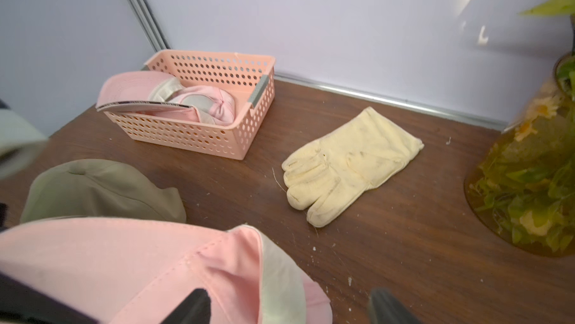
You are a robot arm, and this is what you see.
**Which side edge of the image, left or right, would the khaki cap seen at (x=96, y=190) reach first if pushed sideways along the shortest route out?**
left

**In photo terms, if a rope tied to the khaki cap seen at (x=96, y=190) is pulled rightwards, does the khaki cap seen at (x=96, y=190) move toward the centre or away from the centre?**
toward the centre

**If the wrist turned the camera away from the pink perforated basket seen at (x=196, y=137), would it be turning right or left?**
right

